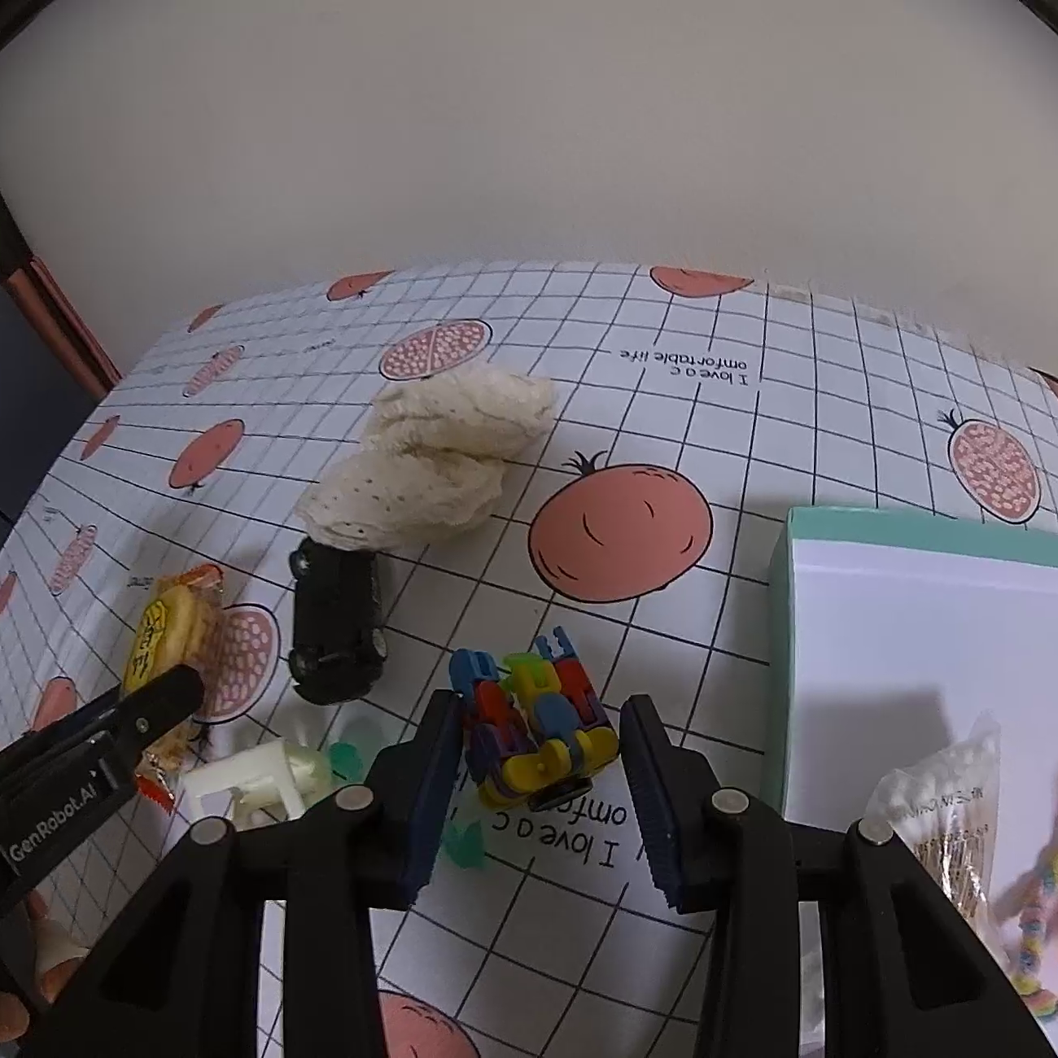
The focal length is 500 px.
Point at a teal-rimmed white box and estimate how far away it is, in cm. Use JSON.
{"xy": [903, 618], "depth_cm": 14.0}
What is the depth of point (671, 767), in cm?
8.8
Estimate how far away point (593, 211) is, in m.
0.281
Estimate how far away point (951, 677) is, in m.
0.125
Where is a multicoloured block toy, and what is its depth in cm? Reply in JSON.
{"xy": [537, 725], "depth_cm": 10.9}
